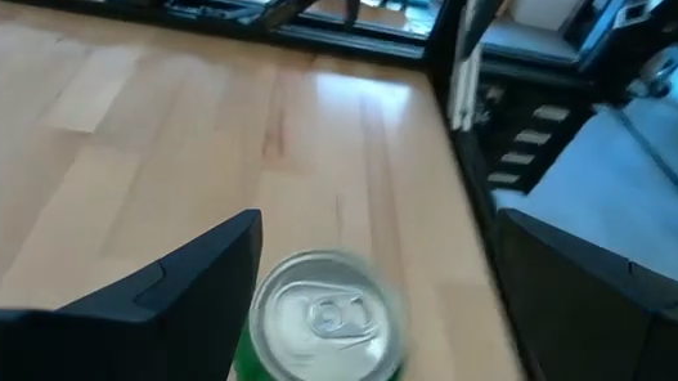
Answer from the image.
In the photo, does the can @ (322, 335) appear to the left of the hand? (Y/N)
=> Y.
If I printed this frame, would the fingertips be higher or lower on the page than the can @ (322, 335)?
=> Higher.
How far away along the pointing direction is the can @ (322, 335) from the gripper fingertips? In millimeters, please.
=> Around 14 millimeters.
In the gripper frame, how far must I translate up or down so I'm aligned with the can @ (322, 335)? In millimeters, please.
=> 50 millimeters down.
